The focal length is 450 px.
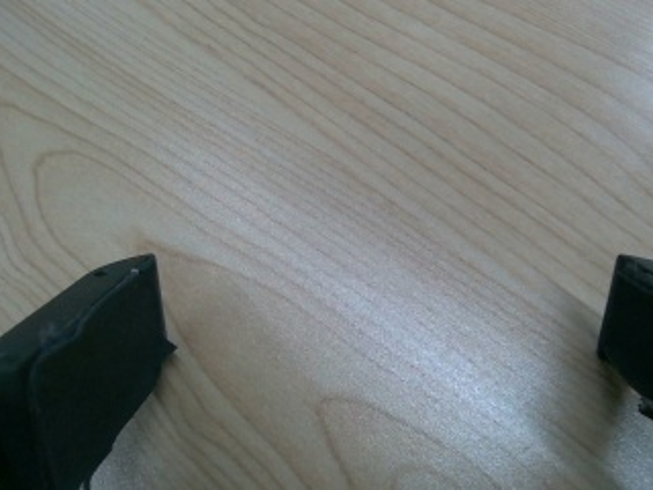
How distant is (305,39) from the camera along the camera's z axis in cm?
14.0

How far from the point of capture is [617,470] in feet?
0.28

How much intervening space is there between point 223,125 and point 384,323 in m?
0.07

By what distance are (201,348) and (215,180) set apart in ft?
0.14

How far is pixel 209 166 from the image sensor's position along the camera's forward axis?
0.12 meters

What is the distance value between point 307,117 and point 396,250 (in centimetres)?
4.8

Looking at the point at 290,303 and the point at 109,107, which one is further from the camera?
the point at 109,107

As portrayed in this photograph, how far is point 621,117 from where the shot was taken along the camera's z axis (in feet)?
0.40

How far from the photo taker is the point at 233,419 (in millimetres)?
90

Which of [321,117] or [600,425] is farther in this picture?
[321,117]

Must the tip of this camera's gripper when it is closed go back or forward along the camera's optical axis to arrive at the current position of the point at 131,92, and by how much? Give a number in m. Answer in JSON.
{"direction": "forward", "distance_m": 0.020}

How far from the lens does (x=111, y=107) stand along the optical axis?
0.13 metres

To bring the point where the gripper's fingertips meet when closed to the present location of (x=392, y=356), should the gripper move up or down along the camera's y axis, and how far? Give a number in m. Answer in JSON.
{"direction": "down", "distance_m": 0.018}

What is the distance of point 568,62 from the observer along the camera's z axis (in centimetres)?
13.2

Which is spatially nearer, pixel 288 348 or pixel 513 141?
pixel 288 348

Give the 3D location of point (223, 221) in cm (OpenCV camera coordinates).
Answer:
(-2.6, -0.6, 11.1)

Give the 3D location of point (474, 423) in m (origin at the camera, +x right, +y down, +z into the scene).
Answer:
(0.030, 0.036, 0.089)

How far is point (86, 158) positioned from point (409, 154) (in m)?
0.09

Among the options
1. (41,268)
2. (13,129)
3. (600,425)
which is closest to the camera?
(600,425)

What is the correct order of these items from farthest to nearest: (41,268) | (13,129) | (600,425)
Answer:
(13,129), (41,268), (600,425)

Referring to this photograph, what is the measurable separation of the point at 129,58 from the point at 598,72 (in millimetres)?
143

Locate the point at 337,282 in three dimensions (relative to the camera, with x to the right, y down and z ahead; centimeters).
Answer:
(0.3, 0.9, 10.3)

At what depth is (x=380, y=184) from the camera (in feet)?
0.38

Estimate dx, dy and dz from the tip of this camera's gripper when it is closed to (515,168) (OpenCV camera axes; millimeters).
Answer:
(37, -27, 4)

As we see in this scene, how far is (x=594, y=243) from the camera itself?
105 millimetres

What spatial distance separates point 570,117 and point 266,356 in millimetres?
105

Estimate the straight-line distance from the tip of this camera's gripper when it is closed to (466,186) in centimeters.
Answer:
3.2
